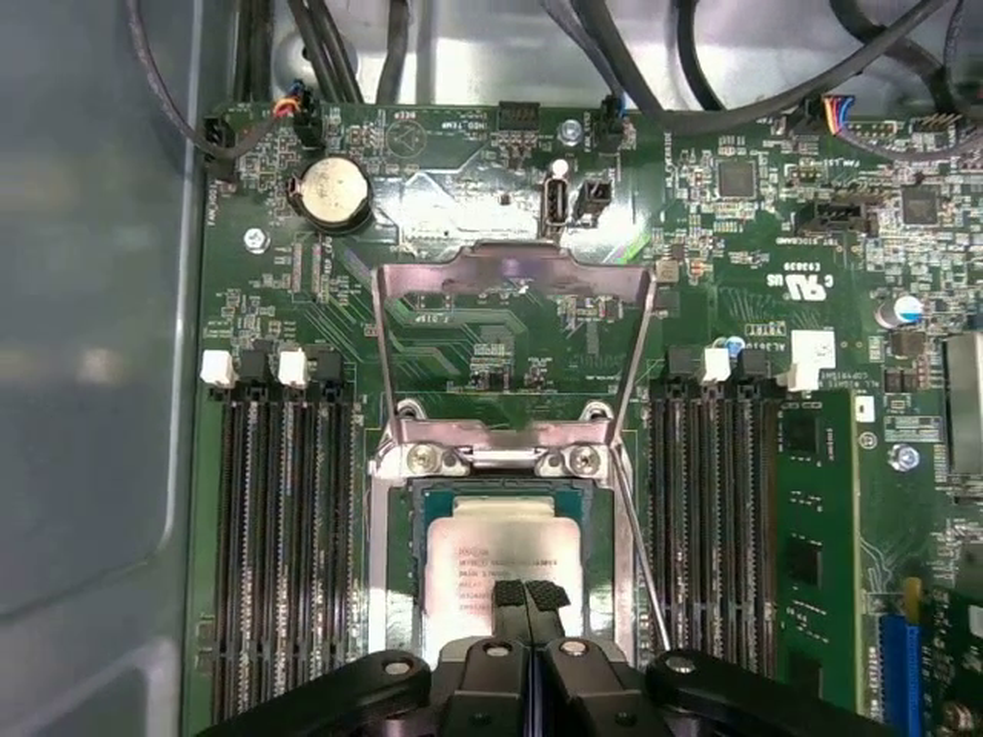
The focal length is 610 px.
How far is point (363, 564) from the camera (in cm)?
17.4
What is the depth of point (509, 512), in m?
0.170
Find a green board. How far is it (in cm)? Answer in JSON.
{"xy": [714, 211], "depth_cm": 18.7}
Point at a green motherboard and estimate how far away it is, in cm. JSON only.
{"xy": [804, 498], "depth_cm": 16.1}
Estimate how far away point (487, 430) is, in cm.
17.7
